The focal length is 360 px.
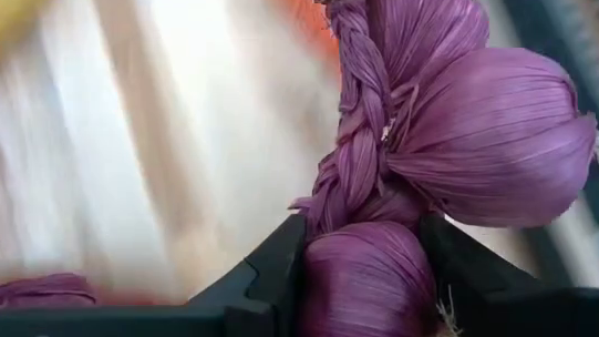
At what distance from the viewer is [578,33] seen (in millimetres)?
249

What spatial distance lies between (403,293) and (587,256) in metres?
0.22

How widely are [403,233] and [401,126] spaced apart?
30 millimetres

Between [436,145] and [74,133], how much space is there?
26.9 centimetres

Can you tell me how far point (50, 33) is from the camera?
27.9cm

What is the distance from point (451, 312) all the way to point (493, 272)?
1.2 centimetres

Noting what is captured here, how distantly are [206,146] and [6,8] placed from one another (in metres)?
0.17

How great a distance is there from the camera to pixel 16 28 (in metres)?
0.27

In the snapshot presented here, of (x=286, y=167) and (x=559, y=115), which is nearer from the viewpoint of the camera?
(x=559, y=115)

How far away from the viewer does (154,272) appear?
25.0cm

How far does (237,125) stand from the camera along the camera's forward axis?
26.0 centimetres

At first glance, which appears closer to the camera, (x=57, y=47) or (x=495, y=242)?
(x=495, y=242)

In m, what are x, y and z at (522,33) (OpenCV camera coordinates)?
(0.162, -0.098, 0.251)

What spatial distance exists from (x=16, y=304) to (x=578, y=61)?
0.42 m

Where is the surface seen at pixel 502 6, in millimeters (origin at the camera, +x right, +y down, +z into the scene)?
(149, -119, 254)

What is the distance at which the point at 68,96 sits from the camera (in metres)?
0.27

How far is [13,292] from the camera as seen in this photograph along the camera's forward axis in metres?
0.25

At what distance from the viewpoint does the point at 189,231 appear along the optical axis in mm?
252

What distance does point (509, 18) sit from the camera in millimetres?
253

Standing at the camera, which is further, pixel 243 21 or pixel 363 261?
pixel 243 21

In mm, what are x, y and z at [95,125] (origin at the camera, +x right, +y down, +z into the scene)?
(-149, -31, 267)

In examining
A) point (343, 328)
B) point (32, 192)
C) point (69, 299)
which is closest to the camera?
point (343, 328)

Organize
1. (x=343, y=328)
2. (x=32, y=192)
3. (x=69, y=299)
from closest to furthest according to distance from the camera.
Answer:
(x=343, y=328) < (x=69, y=299) < (x=32, y=192)
